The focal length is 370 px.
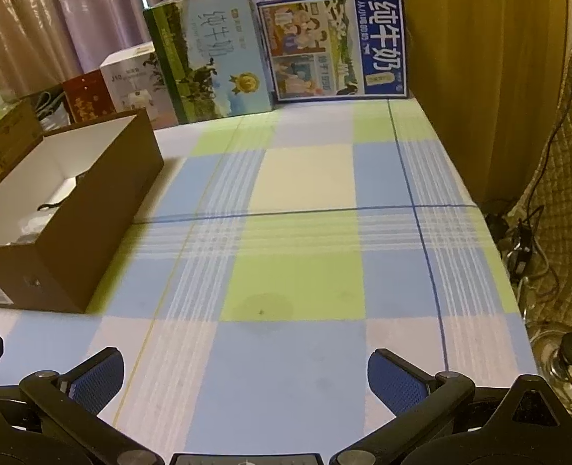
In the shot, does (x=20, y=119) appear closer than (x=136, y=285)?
No

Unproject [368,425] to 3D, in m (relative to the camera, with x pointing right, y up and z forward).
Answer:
(0.069, -0.151, 0.265)

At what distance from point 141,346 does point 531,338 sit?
52.6 cm

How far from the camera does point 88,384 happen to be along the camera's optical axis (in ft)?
0.284

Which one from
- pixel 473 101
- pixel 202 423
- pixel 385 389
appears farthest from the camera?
pixel 473 101

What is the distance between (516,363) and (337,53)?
613 mm

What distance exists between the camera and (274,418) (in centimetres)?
28.0

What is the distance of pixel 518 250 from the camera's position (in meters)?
0.684

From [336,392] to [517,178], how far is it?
0.938 meters

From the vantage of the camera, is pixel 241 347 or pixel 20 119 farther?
pixel 20 119

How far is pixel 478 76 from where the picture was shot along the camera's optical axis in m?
0.751

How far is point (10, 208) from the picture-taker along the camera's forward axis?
1.688ft

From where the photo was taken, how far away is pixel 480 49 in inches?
27.79

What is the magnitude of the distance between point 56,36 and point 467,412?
193.3 cm

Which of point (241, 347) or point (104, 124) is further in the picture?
point (104, 124)

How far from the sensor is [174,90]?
703mm

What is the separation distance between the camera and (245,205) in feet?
1.681

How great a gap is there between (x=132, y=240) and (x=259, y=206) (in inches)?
7.19

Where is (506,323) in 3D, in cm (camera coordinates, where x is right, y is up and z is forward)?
(21.8, -8.3, 31.4)

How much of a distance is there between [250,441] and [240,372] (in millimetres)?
68

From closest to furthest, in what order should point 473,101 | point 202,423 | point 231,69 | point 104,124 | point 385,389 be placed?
point 385,389
point 202,423
point 104,124
point 231,69
point 473,101

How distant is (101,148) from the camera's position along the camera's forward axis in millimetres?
615

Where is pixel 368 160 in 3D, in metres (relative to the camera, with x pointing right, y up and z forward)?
(0.126, 0.110, 0.555)
